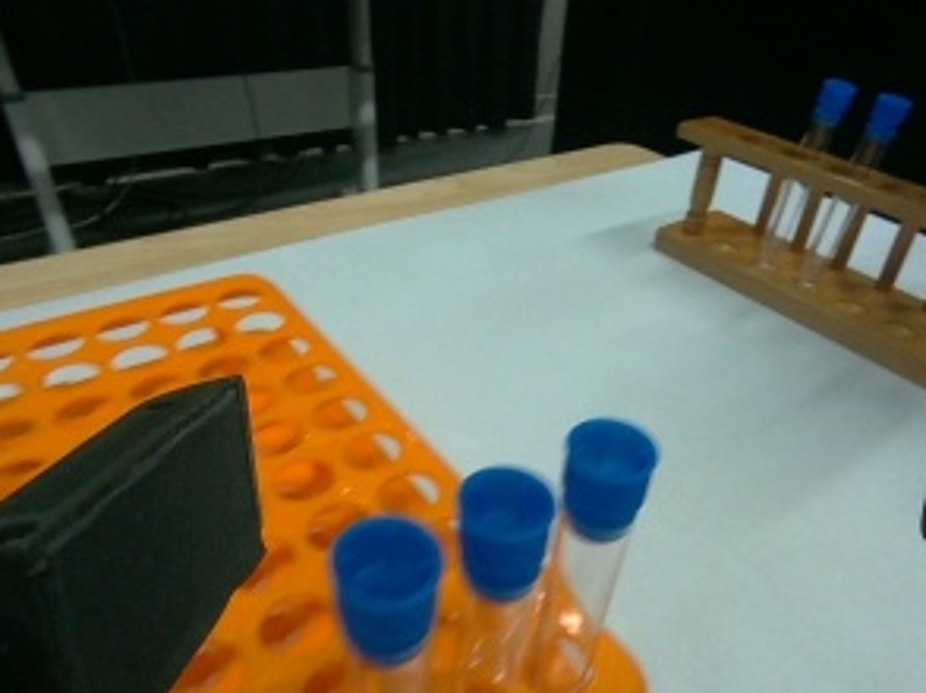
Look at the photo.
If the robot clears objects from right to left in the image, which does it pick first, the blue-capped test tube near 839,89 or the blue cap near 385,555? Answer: the blue-capped test tube
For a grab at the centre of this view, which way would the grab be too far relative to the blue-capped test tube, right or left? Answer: left
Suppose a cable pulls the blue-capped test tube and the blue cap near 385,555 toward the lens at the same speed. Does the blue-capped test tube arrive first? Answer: no
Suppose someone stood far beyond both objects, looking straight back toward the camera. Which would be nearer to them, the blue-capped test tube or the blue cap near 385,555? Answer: the blue-capped test tube
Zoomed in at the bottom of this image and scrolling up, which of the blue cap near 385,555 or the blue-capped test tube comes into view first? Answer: the blue cap
